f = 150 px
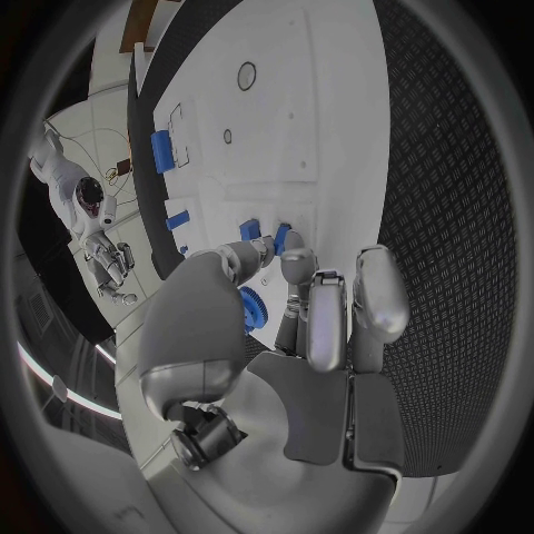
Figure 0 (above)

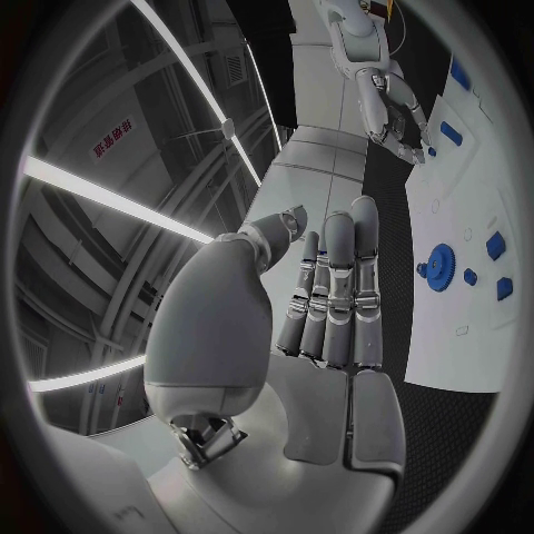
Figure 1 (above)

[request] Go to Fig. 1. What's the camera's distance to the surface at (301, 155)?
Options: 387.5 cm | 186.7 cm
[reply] 186.7 cm
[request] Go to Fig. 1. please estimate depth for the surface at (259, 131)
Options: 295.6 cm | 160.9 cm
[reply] 295.6 cm
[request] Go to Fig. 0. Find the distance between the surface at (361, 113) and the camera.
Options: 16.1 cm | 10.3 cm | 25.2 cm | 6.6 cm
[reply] 6.6 cm
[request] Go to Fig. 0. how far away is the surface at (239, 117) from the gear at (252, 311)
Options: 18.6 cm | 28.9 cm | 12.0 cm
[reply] 18.6 cm
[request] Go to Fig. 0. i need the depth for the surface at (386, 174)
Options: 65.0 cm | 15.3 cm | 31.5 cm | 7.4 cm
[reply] 7.4 cm
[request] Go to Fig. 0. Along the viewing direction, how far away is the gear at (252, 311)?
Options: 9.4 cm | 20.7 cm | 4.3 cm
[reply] 20.7 cm
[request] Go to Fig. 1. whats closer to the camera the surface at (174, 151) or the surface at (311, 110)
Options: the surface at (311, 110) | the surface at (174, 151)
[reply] the surface at (311, 110)
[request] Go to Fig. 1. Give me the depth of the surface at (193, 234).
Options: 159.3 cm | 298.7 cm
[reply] 159.3 cm
